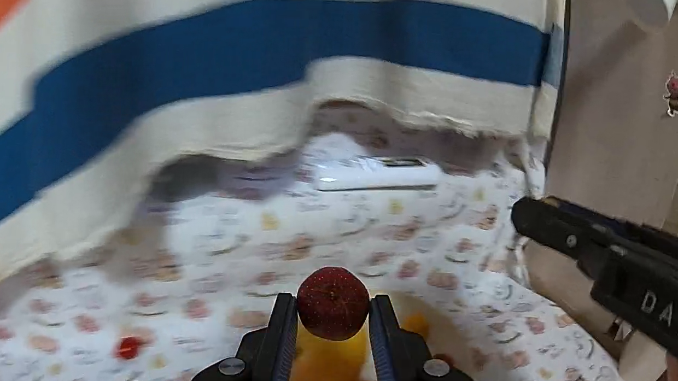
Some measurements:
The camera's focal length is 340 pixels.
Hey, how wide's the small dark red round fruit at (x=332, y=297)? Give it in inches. About 1.0 inches.
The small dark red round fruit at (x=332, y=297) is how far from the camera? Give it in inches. Somewhere near 4.5 inches.
